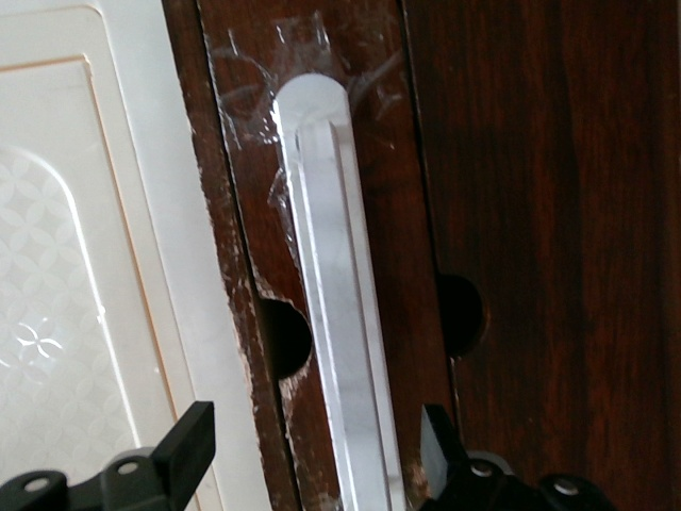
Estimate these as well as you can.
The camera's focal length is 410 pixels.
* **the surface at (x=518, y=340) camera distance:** 0.194 m
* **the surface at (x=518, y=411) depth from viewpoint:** 0.201 m
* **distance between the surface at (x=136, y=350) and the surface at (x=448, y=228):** 0.163 m
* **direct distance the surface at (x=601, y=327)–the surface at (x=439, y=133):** 0.118 m
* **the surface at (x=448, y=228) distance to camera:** 0.184 m
